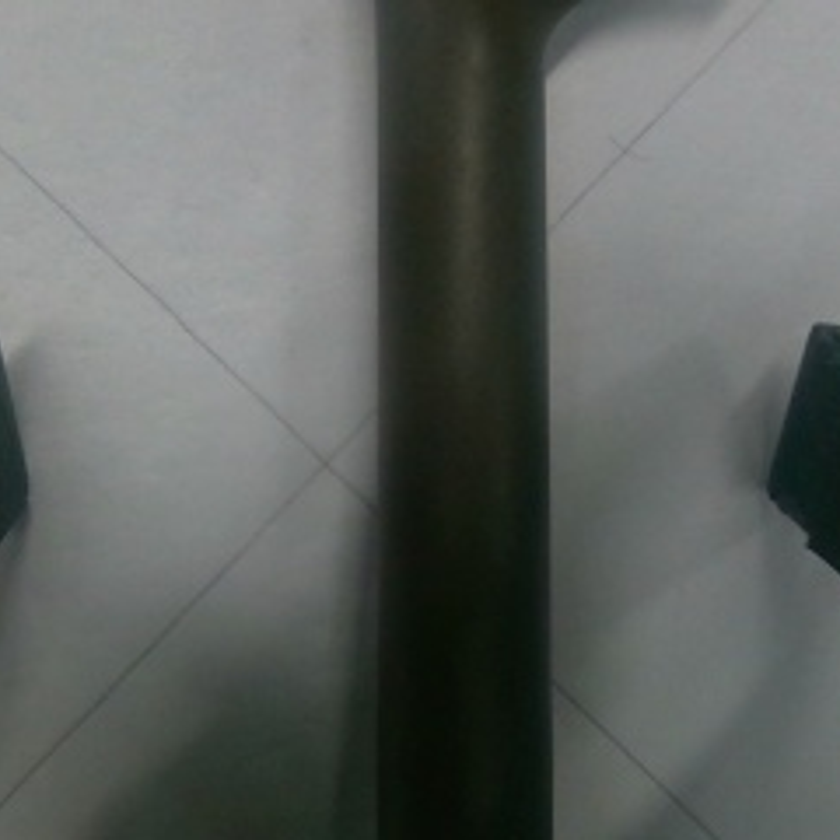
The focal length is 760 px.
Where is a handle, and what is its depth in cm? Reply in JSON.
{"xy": [460, 435], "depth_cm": 7.9}
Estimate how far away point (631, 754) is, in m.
0.097
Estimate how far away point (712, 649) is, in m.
0.097
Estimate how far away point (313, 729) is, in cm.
9.6
